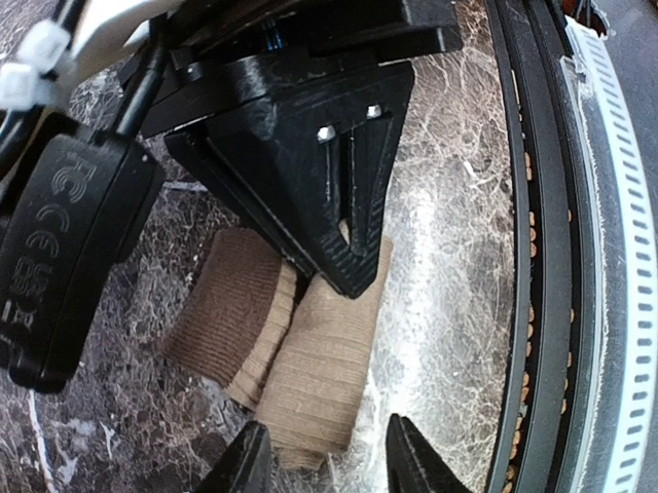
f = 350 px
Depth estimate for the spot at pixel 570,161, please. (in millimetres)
Approximately 175 mm.

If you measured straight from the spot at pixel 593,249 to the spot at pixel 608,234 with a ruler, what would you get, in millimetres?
Around 16 mm.

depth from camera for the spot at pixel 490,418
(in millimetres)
Close to 139 mm.

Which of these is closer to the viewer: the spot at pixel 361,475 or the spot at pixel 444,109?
It's the spot at pixel 361,475.

